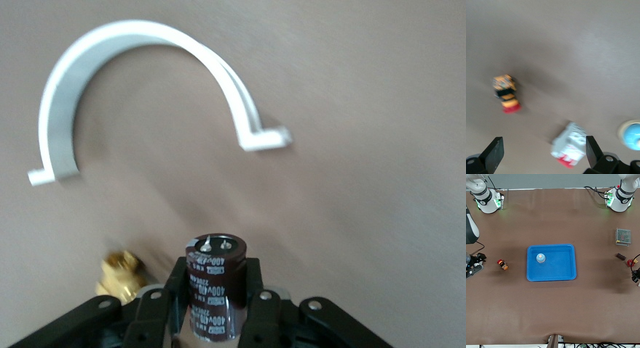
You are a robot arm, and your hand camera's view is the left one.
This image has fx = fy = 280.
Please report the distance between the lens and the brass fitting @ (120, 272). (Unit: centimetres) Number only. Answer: 22.1
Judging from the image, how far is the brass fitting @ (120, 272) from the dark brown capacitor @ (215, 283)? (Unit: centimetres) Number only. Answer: 12.1
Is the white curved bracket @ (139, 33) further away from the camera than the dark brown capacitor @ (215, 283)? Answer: yes
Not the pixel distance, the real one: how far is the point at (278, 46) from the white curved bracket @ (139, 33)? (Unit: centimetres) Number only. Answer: 8.7
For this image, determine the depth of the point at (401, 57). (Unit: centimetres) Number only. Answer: 16.1
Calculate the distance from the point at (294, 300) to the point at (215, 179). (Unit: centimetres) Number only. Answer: 10.9
